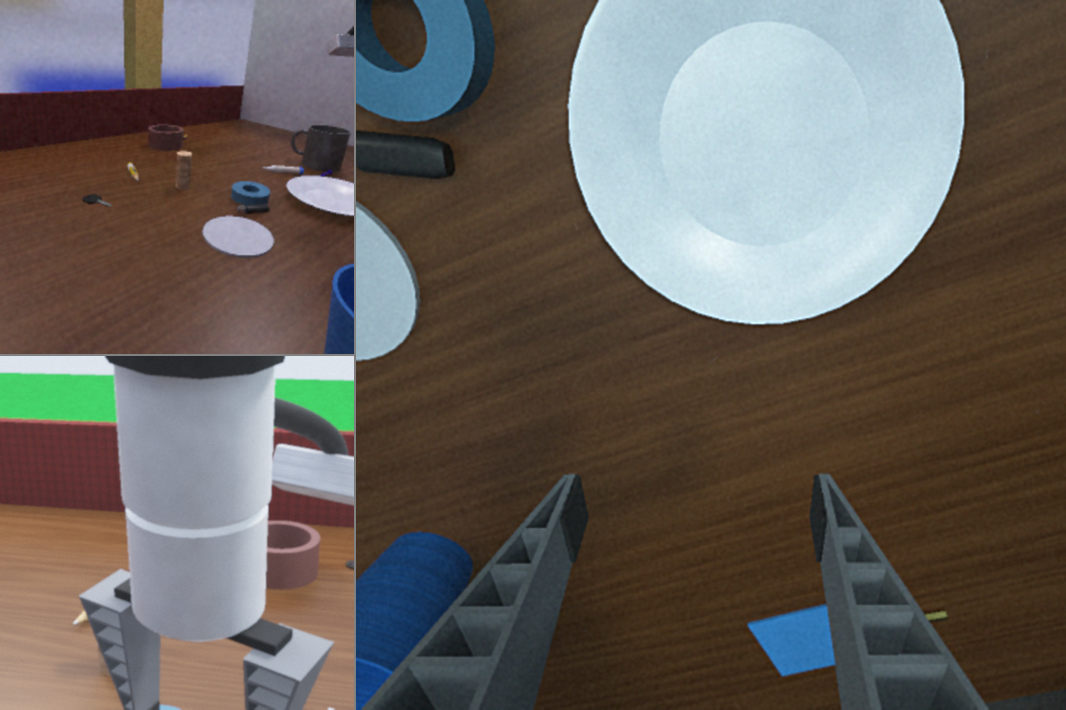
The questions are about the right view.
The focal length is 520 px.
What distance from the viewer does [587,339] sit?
0.292m

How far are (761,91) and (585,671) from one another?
0.473m

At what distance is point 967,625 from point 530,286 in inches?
16.08

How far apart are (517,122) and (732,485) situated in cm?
23.9

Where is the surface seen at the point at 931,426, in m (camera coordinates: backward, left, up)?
(-0.308, -0.133, -0.043)

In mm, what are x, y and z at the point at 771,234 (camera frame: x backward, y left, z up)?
(-252, -29, 59)

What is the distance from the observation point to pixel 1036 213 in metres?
0.242

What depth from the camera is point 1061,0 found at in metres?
0.201

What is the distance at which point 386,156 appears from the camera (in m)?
0.238

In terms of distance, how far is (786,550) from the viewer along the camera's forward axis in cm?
37.0

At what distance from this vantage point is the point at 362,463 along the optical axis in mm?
349

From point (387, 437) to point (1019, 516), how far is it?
41.5 centimetres

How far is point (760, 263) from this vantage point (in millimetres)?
256

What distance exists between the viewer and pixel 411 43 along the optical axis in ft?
0.740

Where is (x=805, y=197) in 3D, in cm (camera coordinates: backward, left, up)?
(-24.2, -4.4, 7.4)

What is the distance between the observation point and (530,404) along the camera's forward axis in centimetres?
31.7
